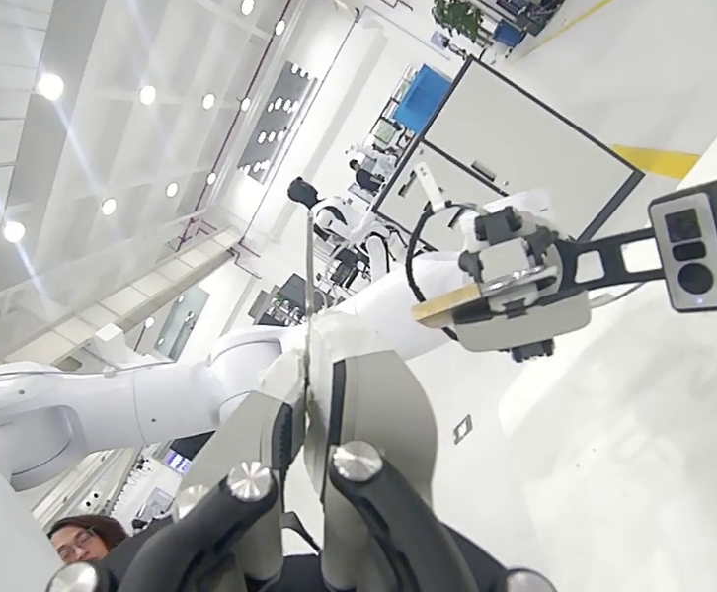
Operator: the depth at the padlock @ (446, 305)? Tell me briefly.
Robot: 0.8 feet or so.
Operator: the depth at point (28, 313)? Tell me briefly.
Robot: 14.0 feet or so.
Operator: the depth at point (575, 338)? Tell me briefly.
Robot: 1.9 feet or so.
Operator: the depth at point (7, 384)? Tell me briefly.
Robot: 1.5 feet or so.
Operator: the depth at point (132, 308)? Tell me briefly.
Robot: 16.9 feet or so.
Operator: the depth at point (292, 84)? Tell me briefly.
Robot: 19.4 feet or so.
